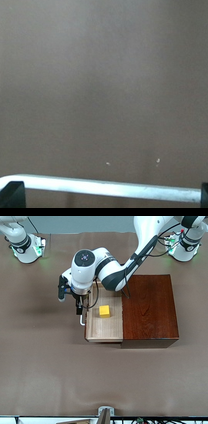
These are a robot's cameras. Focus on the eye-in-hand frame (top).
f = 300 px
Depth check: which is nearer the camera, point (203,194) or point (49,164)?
Point (203,194).
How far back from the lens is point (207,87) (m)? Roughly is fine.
Roughly 0.32 meters.
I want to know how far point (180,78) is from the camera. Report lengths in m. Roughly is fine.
Roughly 0.32 meters.
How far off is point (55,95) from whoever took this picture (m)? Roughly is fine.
Roughly 0.34 meters.
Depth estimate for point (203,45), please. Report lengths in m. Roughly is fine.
Roughly 0.32 meters.
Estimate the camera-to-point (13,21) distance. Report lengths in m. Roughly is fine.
Roughly 0.35 meters.
